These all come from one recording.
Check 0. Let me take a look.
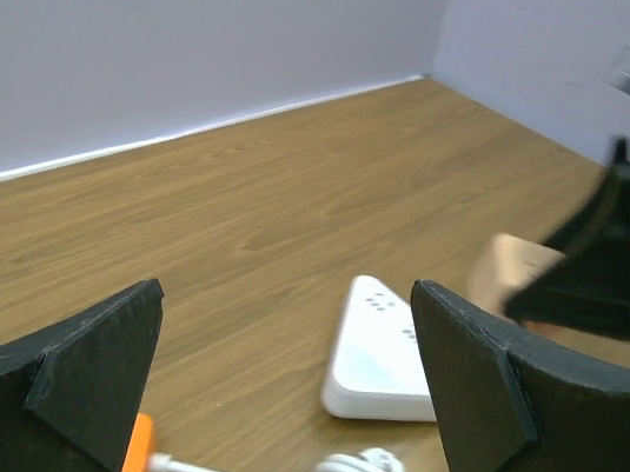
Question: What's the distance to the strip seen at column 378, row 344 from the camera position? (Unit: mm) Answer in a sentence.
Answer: I'd estimate 350 millimetres.

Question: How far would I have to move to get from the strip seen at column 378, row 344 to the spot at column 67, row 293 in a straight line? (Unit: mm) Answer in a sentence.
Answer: The distance is about 275 millimetres.

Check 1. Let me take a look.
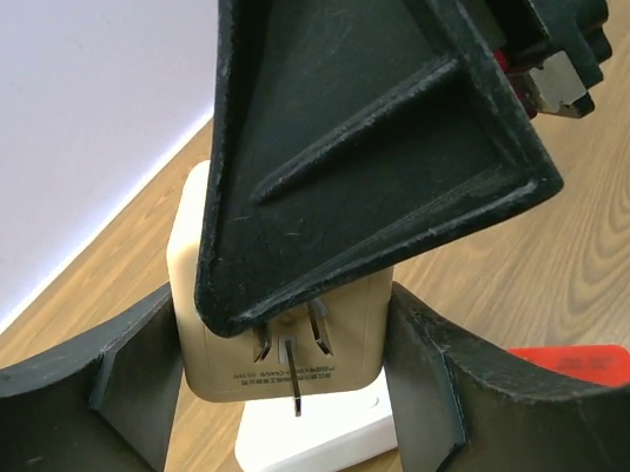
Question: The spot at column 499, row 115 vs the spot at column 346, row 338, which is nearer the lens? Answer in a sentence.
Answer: The spot at column 499, row 115 is closer.

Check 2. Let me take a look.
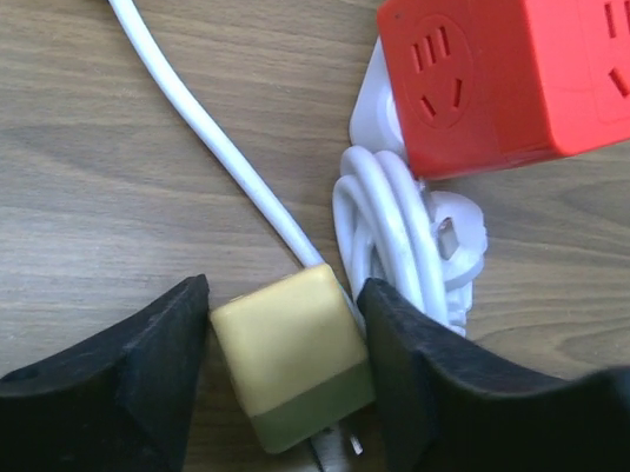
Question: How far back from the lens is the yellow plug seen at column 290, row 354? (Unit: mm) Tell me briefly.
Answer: Around 128 millimetres.

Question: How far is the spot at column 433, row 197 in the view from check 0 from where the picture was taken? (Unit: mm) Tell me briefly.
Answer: Depth: 583 millimetres.

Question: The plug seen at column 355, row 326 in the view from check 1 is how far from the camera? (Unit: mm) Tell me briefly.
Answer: Somewhere near 122 millimetres.

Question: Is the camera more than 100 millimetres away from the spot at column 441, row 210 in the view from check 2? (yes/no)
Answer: yes

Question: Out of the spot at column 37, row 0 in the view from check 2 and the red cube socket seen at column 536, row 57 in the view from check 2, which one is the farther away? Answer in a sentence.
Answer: The spot at column 37, row 0 in the view from check 2 is deeper.

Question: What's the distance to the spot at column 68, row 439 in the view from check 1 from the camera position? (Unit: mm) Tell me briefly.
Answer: Estimated at 69 millimetres.

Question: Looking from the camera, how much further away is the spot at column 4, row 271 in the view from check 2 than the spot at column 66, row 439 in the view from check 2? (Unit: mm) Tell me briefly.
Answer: 79 millimetres behind.

